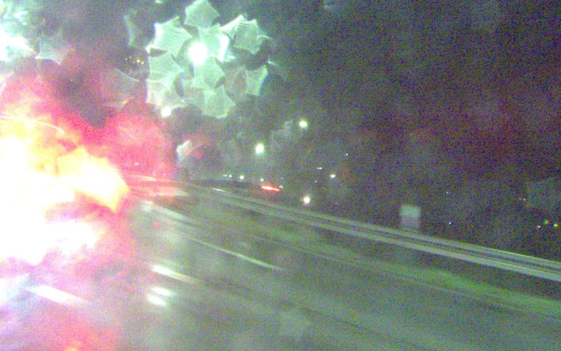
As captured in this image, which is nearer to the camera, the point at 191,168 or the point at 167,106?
the point at 167,106

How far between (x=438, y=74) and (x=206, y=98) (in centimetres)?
2518

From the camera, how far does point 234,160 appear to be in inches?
1679

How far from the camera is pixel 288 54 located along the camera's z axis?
30.0 metres

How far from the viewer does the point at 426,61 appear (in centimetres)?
1917

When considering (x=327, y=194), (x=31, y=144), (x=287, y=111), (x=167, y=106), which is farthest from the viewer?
(x=287, y=111)

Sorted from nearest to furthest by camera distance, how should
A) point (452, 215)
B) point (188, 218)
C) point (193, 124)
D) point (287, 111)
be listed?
point (188, 218) → point (452, 215) → point (287, 111) → point (193, 124)

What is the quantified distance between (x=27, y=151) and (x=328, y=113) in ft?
69.6

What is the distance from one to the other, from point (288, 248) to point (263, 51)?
18.7 m

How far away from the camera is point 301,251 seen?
10.9 metres

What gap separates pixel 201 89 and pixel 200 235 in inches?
1351

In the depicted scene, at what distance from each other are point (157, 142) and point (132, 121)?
167 centimetres

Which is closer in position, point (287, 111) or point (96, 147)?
point (96, 147)

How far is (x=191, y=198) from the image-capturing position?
57.2ft

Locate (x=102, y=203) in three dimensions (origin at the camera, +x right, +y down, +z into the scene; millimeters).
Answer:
(-1803, 277, 5218)

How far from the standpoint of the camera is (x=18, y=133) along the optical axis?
4.78 metres

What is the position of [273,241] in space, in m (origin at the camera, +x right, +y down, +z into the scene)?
(-0.15, 1.41, 11.50)

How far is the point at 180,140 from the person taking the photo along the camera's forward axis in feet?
93.4

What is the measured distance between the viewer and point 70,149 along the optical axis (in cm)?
510

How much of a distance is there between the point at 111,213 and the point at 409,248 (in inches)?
245

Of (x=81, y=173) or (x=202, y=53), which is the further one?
(x=202, y=53)

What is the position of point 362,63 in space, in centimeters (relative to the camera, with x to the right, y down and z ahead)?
(299, -391, 1860)

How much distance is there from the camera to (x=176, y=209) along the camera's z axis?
15094mm
